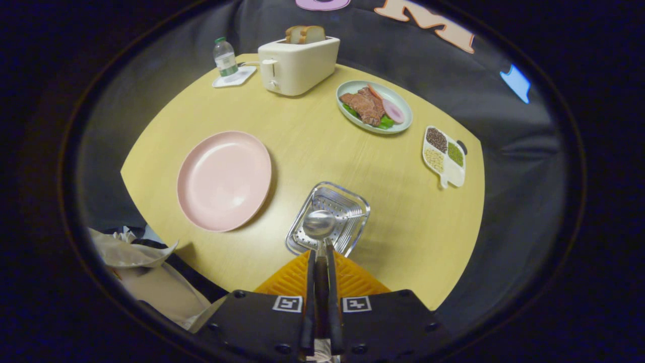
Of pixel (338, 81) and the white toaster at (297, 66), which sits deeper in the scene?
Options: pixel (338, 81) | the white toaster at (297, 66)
pixel (338, 81)
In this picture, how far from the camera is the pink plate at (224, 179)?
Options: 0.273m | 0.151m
0.273m
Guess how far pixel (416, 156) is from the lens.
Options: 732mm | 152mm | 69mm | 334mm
334mm
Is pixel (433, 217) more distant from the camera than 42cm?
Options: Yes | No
No
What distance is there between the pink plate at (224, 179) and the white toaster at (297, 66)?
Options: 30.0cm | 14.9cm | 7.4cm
30.0cm
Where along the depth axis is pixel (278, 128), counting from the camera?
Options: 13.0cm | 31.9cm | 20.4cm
31.9cm
